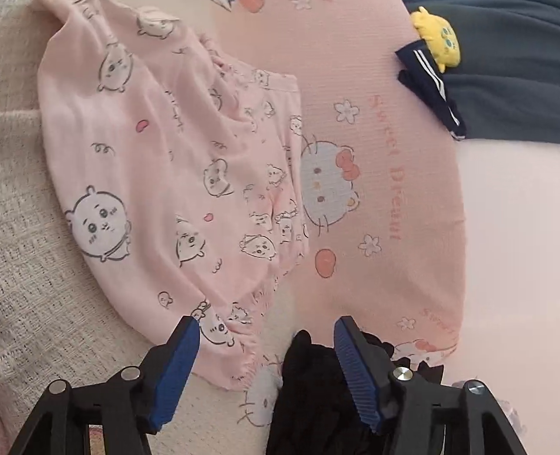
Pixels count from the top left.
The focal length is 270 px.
Q: Of the point at (194, 111) and the point at (121, 280), which one is farther from the camera?
A: The point at (194, 111).
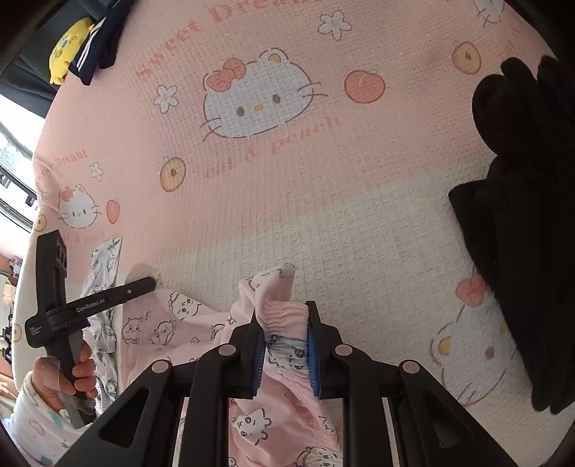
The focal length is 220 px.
Q: Of the point at (334, 378) and the point at (416, 314), which one is farther from the camera?
A: The point at (416, 314).
